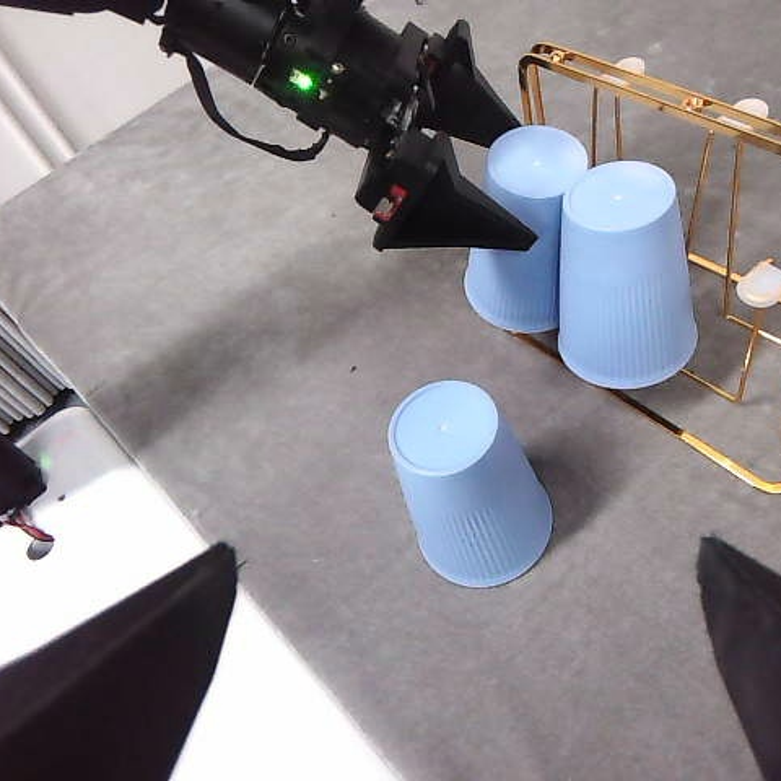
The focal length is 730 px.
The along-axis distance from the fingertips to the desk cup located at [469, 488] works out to 7.7 in.
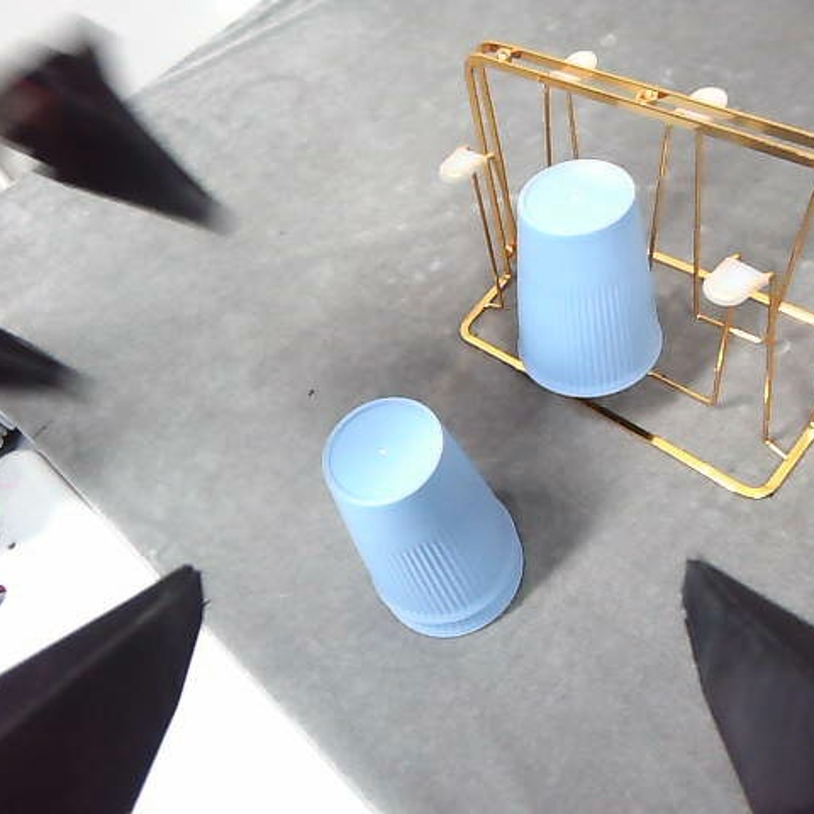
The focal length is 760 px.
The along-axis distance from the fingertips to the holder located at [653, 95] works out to 11.0 in.
